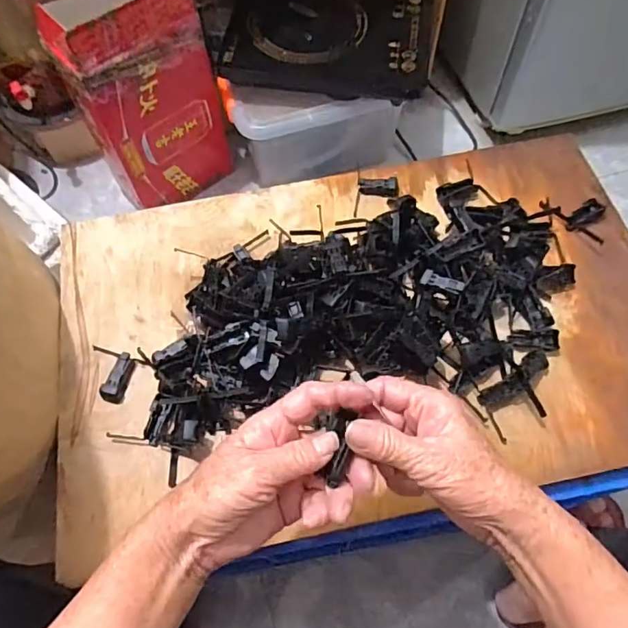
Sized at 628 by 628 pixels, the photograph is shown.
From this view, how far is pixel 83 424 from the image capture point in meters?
0.497

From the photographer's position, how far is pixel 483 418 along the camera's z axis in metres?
0.483

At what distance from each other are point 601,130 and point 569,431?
836mm

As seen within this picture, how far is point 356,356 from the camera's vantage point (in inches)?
19.27

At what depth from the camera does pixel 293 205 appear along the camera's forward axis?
0.608 metres

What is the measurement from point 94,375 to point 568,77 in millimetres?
958

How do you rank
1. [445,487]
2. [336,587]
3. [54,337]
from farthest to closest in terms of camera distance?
[336,587] > [54,337] > [445,487]

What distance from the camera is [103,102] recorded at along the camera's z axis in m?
0.748

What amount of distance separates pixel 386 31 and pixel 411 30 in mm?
44

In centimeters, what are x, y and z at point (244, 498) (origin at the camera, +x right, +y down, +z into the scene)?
(-4.0, 10.5, 28.7)

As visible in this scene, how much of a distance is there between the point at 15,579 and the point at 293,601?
44.4 centimetres

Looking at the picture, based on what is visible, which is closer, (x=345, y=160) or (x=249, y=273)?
(x=249, y=273)

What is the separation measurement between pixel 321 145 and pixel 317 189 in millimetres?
398

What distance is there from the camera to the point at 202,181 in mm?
1013

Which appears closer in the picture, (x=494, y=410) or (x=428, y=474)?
(x=428, y=474)

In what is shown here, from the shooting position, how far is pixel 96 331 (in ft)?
1.772

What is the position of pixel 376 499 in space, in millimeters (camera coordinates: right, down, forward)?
(56, 167, 456)

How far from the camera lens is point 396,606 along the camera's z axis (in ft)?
2.278

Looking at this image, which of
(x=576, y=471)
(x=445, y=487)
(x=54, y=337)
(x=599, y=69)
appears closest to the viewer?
(x=445, y=487)

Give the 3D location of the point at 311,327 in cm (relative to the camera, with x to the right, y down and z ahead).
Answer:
(-0.2, 1.3, 48.7)

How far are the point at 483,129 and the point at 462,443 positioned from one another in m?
0.913

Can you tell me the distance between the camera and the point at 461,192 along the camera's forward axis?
1.944 ft

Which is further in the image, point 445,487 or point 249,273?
point 249,273
